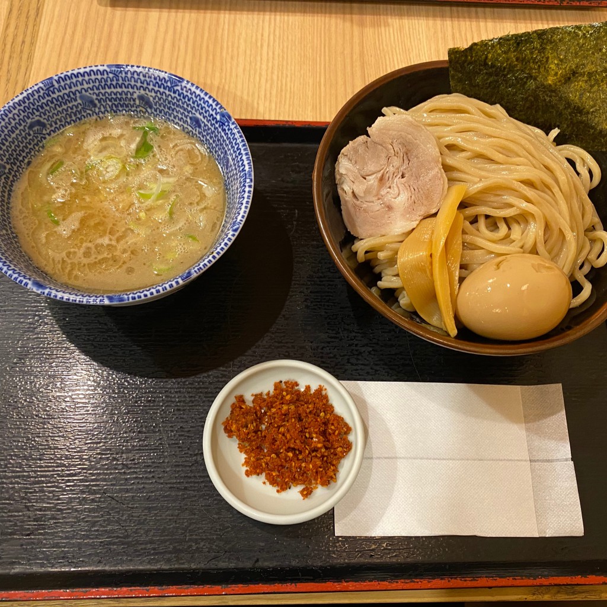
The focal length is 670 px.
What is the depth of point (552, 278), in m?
0.320
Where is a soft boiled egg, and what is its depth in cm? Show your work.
Location: (514, 298)
Edge pixels: (457, 306), (570, 288)
Apparent span = sqrt((570 - 457)**2 + (306 - 288)**2) = 114 px
Real span ~ 5.5 cm
Distance from the camera = focal length * real span / apparent span = 670 * 5.5 / 114 = 32.3 cm
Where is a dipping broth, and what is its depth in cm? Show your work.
Location: (118, 204)
Edge pixels: (13, 222), (224, 187)
Apparent span = sqrt((224 - 13)**2 + (222 - 187)**2) = 214 px
Real span ~ 11.1 cm
Distance from the camera = focal length * real span / apparent span = 670 * 11.1 / 214 = 34.8 cm
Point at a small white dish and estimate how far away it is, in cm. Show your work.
Location: (233, 458)
Edge pixels: (259, 520), (297, 361)
Apparent span = sqrt((297 - 259)**2 + (520 - 361)**2) = 163 px
Real span ~ 8.2 cm
Distance from the camera = focal length * real span / apparent span = 670 * 8.2 / 163 = 33.7 cm
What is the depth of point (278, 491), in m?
0.334
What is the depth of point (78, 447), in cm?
34.2
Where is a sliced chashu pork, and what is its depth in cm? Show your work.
Location: (389, 178)
Edge pixels: (360, 237), (418, 122)
Apparent span = sqrt((418 - 360)**2 + (237 - 122)**2) = 129 px
Real span ~ 6.8 cm
Distance from the camera = focal length * real span / apparent span = 670 * 6.8 / 129 = 35.3 cm
